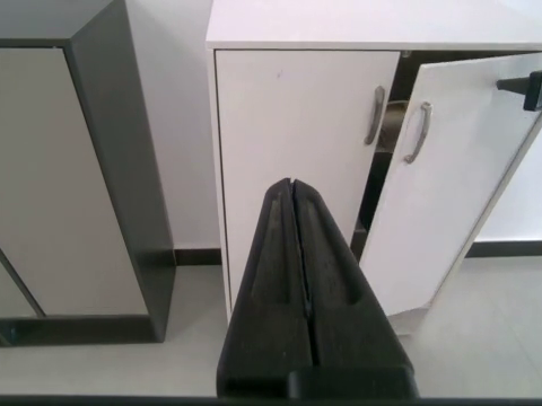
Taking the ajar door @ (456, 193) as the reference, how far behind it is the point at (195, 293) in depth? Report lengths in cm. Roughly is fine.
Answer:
45 cm.
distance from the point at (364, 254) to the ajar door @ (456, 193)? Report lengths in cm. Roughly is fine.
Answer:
23 cm.
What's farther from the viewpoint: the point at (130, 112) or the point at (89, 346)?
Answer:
The point at (89, 346).
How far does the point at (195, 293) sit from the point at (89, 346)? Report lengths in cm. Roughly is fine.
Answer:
34 cm.
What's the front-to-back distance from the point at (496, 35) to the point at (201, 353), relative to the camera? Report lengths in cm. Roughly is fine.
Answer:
50 cm.
